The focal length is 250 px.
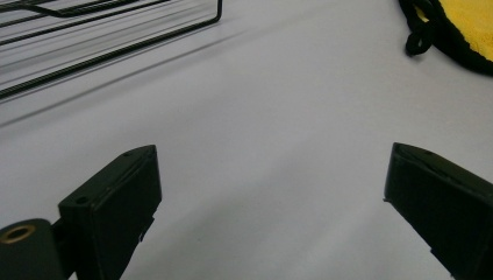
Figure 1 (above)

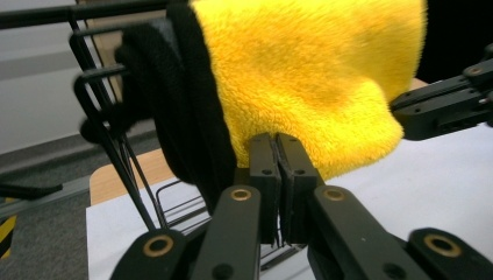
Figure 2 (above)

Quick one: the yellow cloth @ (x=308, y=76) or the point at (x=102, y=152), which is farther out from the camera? the point at (x=102, y=152)
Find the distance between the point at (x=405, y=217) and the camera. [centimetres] approx. 34.4 centimeters
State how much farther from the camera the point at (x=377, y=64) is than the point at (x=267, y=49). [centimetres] approx. 2.6 centimeters
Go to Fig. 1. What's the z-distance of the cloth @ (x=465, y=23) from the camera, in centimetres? approx. 24.4 centimeters
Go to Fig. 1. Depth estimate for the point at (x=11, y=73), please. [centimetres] approx. 18.1 centimeters
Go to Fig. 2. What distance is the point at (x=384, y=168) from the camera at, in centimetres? approx. 41.0 centimeters
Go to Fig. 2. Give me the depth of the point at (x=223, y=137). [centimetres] approx. 11.8 centimeters
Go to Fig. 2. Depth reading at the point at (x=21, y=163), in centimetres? approx. 122.9 centimeters
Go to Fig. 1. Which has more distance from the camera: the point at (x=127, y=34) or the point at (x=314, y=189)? the point at (x=127, y=34)
